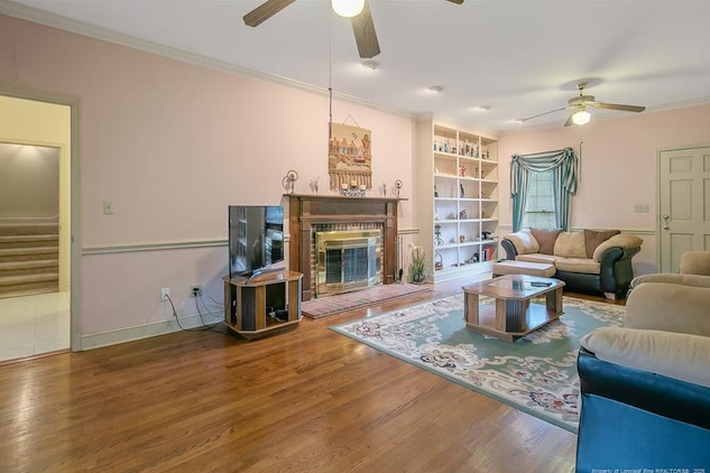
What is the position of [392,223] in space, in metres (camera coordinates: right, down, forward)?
(0.56, -0.20, 5.46)

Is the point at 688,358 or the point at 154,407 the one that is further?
the point at 154,407

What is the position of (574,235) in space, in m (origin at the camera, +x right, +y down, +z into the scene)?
(3.41, -0.01, 5.60)

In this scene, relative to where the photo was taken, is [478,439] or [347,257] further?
[347,257]

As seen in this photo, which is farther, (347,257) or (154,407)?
(347,257)

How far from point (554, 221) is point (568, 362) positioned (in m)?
4.38

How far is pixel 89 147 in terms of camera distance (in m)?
3.02

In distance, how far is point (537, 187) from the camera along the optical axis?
6.61m

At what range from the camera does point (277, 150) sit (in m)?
4.24

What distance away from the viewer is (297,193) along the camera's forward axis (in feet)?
14.5

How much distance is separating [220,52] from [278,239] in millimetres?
1912

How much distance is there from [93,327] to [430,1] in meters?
3.77

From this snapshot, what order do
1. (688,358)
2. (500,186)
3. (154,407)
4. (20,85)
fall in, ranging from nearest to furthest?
(688,358) < (154,407) < (20,85) < (500,186)

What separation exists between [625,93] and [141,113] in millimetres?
5751

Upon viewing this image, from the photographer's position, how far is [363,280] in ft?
16.8

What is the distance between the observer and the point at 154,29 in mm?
3066

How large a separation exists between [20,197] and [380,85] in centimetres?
634

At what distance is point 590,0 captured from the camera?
2666 mm

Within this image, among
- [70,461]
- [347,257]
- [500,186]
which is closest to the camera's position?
[70,461]

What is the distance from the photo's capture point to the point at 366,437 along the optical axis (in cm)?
184

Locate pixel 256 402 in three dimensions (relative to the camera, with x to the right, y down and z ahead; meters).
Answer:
(-0.60, 1.01, 2.18)

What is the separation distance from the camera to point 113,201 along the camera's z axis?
3.15m

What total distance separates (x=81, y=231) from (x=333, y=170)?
9.24 ft
